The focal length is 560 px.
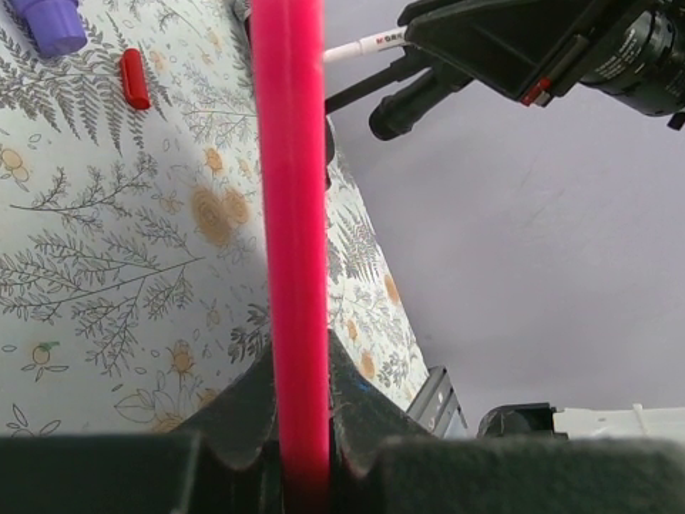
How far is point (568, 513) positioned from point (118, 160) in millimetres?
330

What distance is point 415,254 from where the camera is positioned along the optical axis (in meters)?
0.770

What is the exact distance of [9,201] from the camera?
0.241 metres

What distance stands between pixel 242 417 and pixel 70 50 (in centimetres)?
28.6

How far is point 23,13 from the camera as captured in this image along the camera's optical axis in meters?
0.280

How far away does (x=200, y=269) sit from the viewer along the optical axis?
354 millimetres

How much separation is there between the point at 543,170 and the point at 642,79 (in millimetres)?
355

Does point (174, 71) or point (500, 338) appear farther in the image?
point (500, 338)

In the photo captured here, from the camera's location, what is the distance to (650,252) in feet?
2.233

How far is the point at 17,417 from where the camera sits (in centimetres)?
20.9

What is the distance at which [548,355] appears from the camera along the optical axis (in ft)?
2.400

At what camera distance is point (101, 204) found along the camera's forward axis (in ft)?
0.966

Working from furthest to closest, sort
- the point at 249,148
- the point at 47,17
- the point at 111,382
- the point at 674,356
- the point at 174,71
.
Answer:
the point at 674,356 > the point at 249,148 > the point at 174,71 > the point at 47,17 > the point at 111,382

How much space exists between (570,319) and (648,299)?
0.091 meters

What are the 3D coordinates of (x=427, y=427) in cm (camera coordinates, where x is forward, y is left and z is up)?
(8.2, -1.2, -2.5)

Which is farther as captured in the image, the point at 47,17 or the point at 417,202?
the point at 417,202

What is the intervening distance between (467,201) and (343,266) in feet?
0.780

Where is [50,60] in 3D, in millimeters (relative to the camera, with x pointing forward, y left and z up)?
(297, 159, 107)

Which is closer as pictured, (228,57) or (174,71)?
(174,71)

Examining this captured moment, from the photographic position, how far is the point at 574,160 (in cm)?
69.8

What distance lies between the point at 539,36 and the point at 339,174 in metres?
0.386

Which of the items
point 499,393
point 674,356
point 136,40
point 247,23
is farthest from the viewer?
point 499,393

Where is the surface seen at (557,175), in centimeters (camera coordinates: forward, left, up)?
(70.5, -26.5, 10.0)
